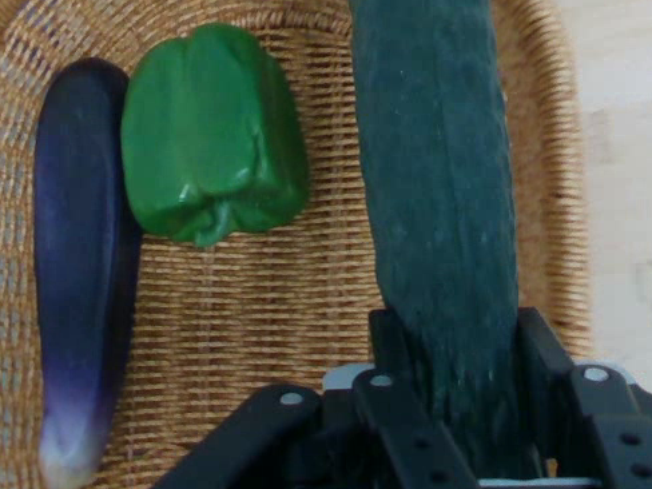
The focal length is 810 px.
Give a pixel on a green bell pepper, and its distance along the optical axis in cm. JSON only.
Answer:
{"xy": [213, 136], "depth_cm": 32.2}

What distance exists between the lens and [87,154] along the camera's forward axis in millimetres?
346

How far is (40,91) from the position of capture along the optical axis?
1.217 feet

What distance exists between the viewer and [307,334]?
13.61 inches

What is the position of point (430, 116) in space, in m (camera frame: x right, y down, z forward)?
(0.024, -0.029, 0.184)

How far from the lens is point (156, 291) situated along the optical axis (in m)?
0.365

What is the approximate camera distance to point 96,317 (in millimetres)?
338

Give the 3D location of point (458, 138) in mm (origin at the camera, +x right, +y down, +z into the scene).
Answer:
(30, -24, 182)

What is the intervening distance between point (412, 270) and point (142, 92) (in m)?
0.201

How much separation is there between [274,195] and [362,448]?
0.624 feet

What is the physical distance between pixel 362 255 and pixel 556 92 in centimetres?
11.0

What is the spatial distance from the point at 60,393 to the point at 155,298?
0.190ft

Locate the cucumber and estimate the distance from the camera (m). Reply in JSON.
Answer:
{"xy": [432, 170], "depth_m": 0.182}

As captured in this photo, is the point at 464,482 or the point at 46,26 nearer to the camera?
the point at 464,482

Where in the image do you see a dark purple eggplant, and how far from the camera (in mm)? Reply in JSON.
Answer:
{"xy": [87, 265], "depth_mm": 341}

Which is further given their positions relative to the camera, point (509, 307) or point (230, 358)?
point (230, 358)

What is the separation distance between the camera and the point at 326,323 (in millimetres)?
345

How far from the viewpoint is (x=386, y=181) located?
7.44 inches

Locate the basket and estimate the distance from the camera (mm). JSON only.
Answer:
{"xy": [246, 342], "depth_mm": 353}

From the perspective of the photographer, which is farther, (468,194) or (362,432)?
(468,194)

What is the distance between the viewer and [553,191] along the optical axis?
27.4 cm
